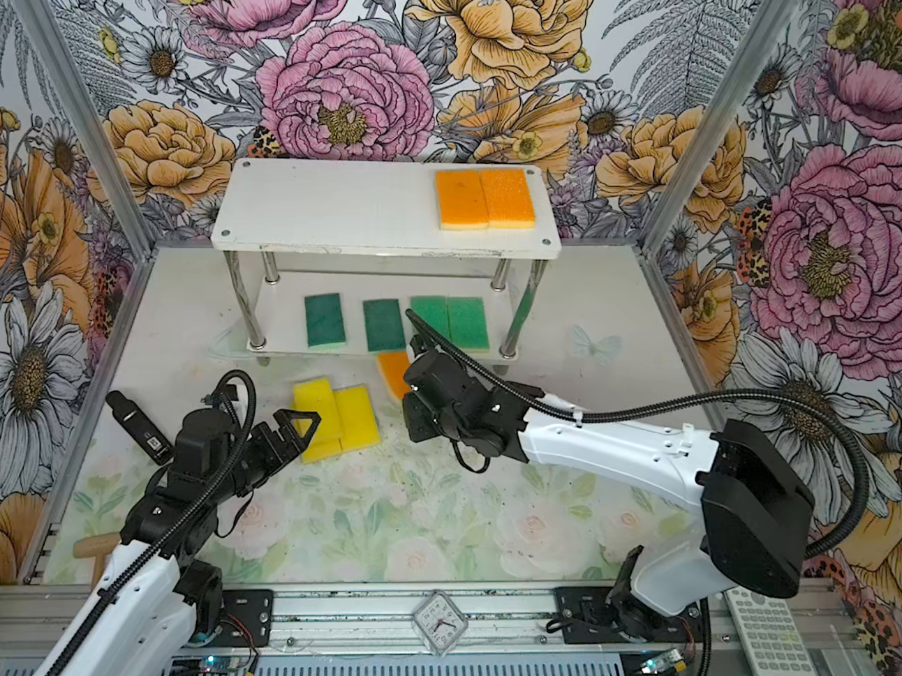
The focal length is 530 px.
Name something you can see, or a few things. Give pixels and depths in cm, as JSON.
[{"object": "small white clock", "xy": [437, 621], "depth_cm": 73.5}, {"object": "aluminium base rail", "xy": [327, 641], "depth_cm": 74.4}]
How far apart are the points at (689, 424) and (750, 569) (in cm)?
12.5
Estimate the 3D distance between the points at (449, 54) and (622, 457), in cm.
74.9
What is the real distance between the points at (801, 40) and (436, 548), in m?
0.989
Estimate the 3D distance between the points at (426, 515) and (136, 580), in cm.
45.9
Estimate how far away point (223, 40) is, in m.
0.930
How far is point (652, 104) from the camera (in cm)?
103.0
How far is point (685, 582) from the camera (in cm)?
56.7
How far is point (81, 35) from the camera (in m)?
0.917
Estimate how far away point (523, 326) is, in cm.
89.5
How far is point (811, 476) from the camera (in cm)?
82.4
